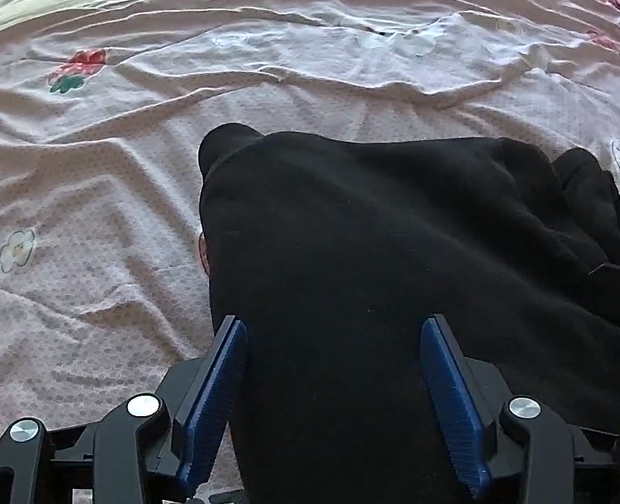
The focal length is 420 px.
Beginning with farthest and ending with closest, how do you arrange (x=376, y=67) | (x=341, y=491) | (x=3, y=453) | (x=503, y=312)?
(x=376, y=67) → (x=503, y=312) → (x=341, y=491) → (x=3, y=453)

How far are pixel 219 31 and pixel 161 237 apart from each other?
0.241 m

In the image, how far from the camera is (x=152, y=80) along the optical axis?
1.003ft

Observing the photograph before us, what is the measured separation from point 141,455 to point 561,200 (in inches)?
7.64

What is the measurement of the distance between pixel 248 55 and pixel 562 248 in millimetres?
286

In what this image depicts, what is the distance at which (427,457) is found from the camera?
10.6 centimetres

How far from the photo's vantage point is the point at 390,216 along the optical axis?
15.7cm

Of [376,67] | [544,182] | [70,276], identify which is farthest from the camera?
[376,67]

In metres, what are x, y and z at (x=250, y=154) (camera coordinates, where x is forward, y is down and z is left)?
(0.181, -0.043, 0.026)

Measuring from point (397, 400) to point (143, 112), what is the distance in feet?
0.849

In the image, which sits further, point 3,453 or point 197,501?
point 197,501

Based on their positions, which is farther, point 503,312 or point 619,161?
point 619,161

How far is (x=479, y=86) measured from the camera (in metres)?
0.295

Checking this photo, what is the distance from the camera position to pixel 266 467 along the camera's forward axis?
0.113m

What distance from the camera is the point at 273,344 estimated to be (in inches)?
5.09

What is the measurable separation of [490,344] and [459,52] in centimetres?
30.3

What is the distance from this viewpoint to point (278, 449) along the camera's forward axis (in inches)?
4.48

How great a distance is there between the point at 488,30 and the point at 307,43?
19.3 centimetres

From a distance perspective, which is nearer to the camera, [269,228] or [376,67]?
[269,228]

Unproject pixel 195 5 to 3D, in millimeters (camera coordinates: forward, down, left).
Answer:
(383, -262, 126)

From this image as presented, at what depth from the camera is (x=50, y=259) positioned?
208 mm

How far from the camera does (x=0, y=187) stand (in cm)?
23.4

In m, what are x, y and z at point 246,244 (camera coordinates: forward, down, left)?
(0.151, -0.003, 0.023)
